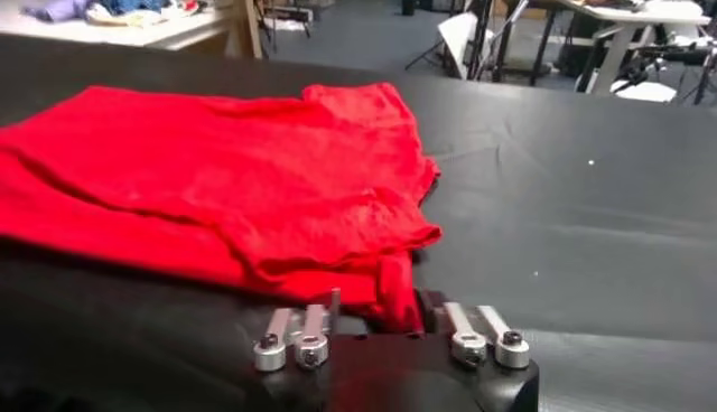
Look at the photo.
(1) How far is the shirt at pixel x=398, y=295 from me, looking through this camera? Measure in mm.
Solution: 260 mm.
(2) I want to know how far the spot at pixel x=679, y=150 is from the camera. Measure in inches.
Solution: 18.3 in.
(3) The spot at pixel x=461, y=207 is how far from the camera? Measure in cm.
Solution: 36.3 cm.
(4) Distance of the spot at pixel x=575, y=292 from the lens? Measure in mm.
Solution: 281 mm.
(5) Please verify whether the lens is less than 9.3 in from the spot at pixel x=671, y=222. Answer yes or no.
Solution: No.
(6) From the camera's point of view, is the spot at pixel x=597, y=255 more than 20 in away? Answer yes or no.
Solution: No.
